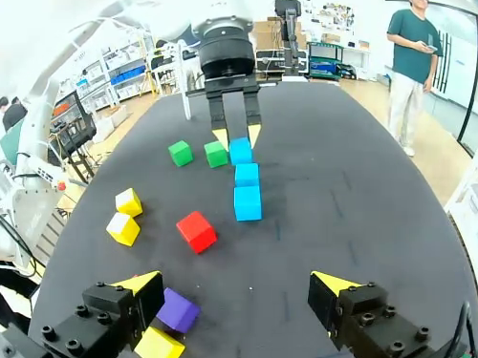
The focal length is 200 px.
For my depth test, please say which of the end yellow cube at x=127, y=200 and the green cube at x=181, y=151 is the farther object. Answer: the green cube
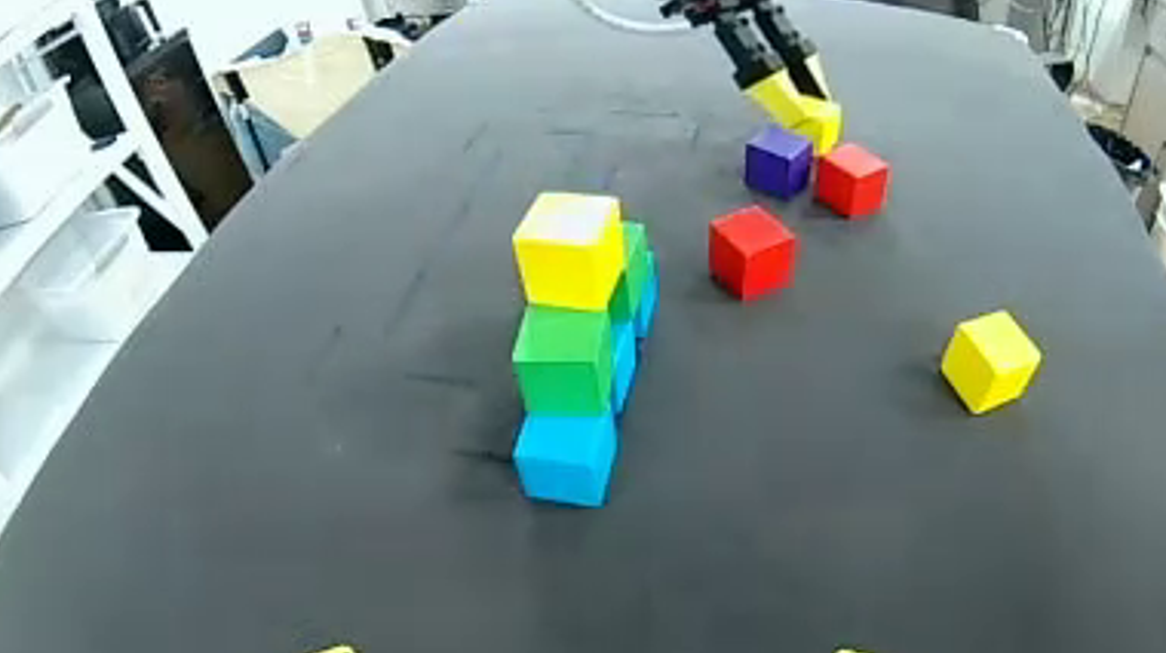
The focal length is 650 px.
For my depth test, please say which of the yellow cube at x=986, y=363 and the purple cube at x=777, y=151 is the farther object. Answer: the purple cube
